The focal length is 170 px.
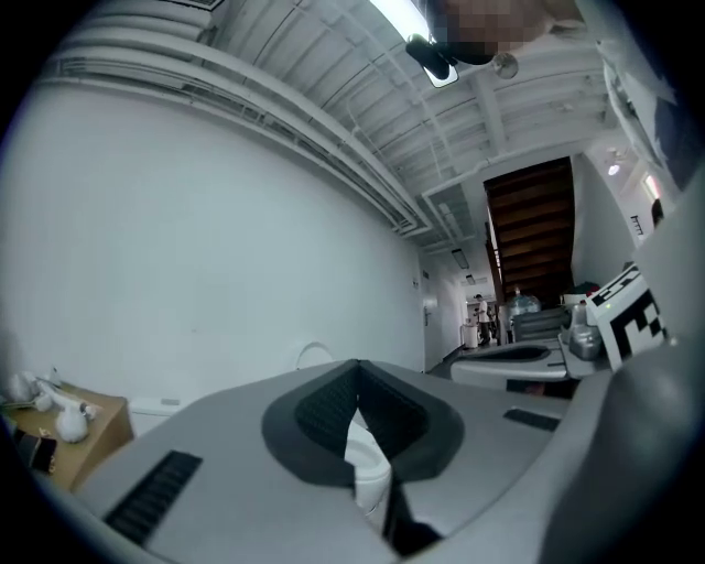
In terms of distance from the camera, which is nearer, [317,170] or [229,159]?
[229,159]

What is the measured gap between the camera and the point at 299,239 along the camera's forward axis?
1.202m

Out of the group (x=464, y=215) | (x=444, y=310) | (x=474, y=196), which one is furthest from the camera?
(x=444, y=310)

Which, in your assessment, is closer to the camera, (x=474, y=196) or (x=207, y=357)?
(x=207, y=357)

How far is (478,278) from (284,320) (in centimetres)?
604.1

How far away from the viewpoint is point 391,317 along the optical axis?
1.937 m

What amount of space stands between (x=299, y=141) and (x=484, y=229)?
3050 millimetres

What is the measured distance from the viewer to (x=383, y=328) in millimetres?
1784

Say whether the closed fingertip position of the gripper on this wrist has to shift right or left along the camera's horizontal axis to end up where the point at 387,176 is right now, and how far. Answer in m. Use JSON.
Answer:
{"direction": "right", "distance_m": 0.322}

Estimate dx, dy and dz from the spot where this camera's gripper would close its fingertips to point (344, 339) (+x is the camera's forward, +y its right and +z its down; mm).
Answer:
(1235, -91, 439)

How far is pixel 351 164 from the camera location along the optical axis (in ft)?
4.435

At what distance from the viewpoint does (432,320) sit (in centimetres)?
298.8

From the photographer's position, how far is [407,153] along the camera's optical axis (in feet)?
5.010

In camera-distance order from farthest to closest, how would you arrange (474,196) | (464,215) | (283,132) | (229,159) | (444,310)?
(444,310)
(464,215)
(474,196)
(283,132)
(229,159)

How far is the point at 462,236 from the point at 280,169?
2972mm

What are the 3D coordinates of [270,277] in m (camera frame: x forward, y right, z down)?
(0.995, -0.534, -0.026)

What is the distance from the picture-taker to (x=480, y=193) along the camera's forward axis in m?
1.695

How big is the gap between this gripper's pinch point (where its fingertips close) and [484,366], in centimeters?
10.5

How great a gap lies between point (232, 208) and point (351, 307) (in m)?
1.191

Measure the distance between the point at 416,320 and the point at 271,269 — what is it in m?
2.208

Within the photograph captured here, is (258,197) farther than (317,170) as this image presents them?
No

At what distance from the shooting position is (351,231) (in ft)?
5.518

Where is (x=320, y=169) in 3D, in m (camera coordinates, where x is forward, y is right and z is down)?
(1.506, -0.352, -1.154)

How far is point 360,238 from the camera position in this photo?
1.774 m

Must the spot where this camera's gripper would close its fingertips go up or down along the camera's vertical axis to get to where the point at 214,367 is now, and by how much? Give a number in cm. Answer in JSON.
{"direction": "down", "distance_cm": 39.7}

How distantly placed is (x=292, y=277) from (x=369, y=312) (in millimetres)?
869

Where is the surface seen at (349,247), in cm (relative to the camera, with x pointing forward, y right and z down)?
(161.2, -4.4, -33.3)
